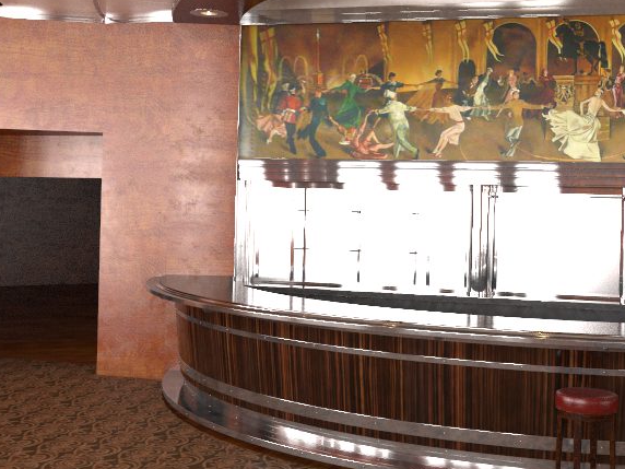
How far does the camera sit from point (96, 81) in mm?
9822

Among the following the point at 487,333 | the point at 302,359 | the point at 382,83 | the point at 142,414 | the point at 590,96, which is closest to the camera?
the point at 487,333

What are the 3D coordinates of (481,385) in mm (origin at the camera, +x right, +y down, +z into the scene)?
(1063, 948, 6098)

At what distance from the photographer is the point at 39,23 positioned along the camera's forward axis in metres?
9.72

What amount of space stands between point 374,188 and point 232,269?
163cm

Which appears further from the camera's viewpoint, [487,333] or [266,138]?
[266,138]

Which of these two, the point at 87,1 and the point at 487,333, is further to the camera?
the point at 87,1

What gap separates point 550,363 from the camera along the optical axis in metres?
5.94

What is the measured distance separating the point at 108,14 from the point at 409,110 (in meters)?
3.14

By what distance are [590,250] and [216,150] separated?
147 inches

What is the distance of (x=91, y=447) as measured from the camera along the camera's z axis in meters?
7.01

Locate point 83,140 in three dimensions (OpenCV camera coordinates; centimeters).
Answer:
(-245, -101, 1044)

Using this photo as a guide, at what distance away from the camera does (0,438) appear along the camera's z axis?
23.6ft

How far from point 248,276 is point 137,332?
4.08ft

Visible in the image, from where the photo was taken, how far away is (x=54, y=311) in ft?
52.0

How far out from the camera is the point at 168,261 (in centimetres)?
967

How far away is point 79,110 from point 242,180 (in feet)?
5.86

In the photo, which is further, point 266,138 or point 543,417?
point 266,138

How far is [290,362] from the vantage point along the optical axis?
6.89 meters

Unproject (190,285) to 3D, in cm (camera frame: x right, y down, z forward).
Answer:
(-105, 44, 842)

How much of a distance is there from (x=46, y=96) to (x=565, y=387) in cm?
614

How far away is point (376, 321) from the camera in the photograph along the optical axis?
6.21 meters

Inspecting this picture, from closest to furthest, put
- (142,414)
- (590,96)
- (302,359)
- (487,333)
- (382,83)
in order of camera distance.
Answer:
(487,333), (302,359), (142,414), (590,96), (382,83)
